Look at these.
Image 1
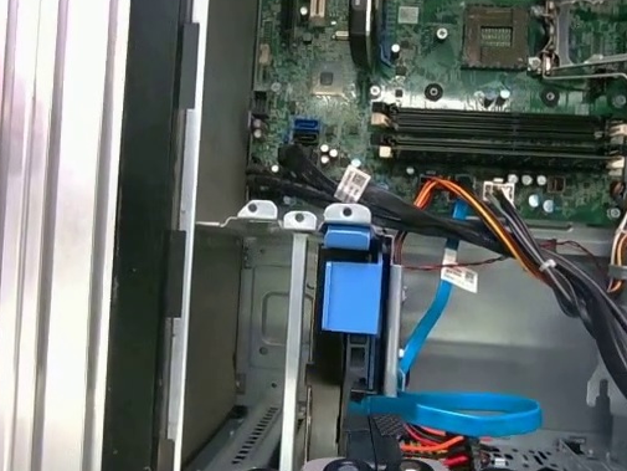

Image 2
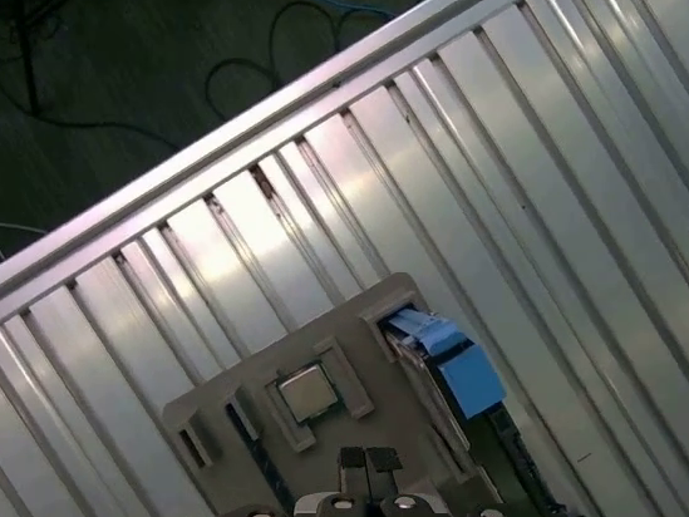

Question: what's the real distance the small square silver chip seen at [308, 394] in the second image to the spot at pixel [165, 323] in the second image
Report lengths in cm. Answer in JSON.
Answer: {"result_cm": 11.9}

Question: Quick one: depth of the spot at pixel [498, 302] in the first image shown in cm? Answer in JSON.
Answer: {"result_cm": 32.9}

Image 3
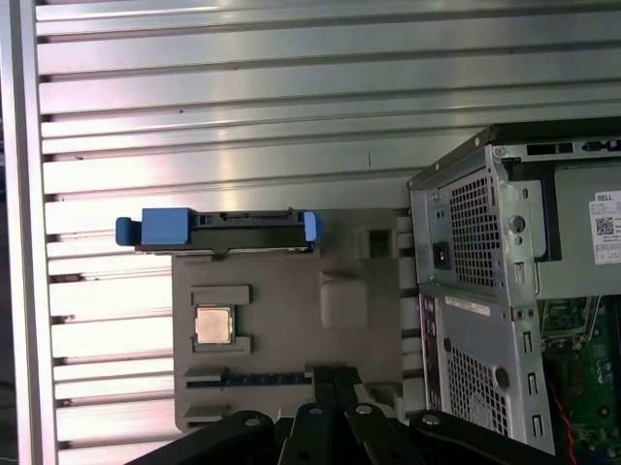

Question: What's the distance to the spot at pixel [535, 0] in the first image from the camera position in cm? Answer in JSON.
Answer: {"result_cm": 31.4}

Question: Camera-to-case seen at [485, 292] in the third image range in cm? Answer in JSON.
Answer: {"result_cm": 26.1}

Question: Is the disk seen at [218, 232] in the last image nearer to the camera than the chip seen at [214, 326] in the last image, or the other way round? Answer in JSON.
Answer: {"result": "disk"}

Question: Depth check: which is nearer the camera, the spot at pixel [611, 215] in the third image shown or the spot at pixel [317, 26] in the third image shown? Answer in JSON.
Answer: {"result": "spot at pixel [611, 215] in the third image shown"}

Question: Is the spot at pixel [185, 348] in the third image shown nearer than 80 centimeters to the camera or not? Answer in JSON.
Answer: {"result": true}

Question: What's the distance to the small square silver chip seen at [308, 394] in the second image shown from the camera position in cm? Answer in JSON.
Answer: {"result_cm": 34.6}

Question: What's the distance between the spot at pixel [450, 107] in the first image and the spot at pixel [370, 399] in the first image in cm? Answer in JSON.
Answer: {"result_cm": 21.1}

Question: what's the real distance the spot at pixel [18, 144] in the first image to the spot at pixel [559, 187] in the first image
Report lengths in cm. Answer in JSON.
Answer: {"result_cm": 38.7}

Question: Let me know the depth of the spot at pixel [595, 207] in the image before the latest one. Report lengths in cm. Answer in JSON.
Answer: {"result_cm": 38.6}

